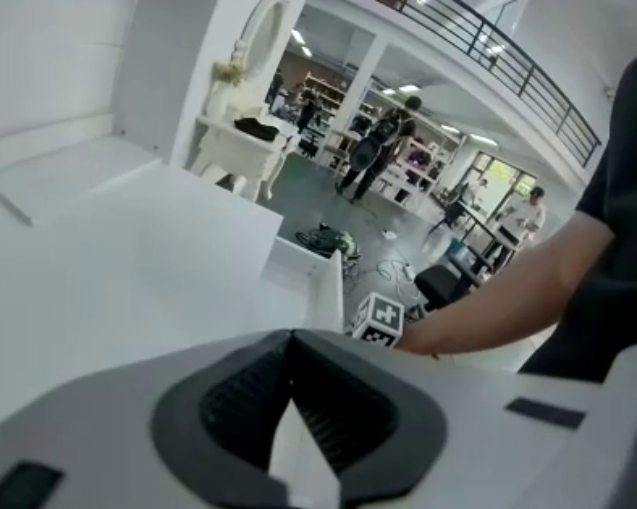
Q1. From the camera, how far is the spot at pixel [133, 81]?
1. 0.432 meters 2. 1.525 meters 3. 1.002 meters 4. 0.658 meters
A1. 1. 0.432 meters

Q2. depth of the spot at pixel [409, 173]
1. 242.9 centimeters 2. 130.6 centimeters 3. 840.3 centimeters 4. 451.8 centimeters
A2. 4. 451.8 centimeters

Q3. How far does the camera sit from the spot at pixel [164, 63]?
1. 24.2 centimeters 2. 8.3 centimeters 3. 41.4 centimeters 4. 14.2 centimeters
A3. 3. 41.4 centimeters

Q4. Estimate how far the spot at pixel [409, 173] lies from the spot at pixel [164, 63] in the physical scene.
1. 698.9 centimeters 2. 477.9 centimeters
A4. 2. 477.9 centimeters

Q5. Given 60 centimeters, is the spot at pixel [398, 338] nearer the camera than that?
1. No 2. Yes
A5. 2. Yes

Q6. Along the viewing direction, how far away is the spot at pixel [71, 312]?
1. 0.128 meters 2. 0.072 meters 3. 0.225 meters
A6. 3. 0.225 meters

